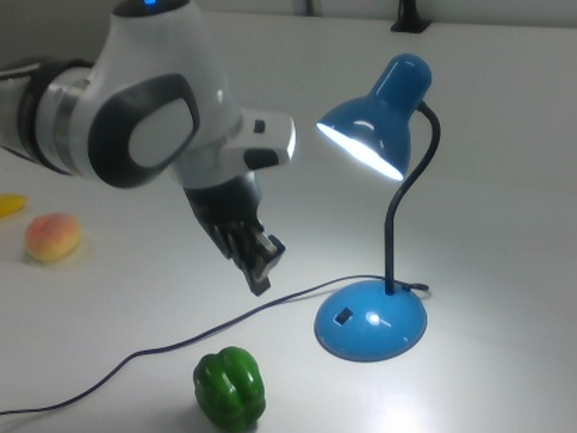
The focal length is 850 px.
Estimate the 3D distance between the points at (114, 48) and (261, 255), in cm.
26.3
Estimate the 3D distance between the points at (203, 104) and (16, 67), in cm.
17.4
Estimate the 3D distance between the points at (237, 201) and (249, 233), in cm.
4.1
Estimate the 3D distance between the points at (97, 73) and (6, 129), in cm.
10.5
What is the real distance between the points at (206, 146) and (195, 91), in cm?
5.8
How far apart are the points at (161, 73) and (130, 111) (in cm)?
5.0
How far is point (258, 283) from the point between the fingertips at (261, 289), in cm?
2.6
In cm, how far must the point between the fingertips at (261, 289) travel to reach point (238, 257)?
7.4
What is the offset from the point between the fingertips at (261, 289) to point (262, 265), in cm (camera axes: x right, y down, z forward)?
0.6, -3.3, -8.2
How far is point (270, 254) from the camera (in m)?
0.86
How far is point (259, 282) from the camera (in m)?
0.94
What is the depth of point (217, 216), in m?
0.85
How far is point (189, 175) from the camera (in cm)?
81.0
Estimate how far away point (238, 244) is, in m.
0.89
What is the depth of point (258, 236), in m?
0.87
